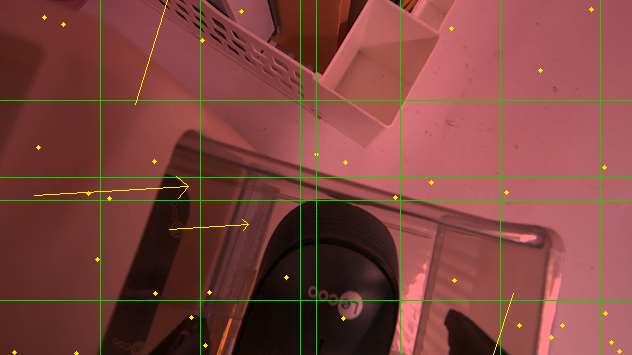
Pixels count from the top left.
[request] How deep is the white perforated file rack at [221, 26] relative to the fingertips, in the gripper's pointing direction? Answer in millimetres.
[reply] Approx. 213 millimeters.
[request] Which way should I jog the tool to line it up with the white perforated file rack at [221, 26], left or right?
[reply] I'd say left.
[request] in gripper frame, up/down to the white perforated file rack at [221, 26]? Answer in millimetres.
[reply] Approximately 77 millimeters up.
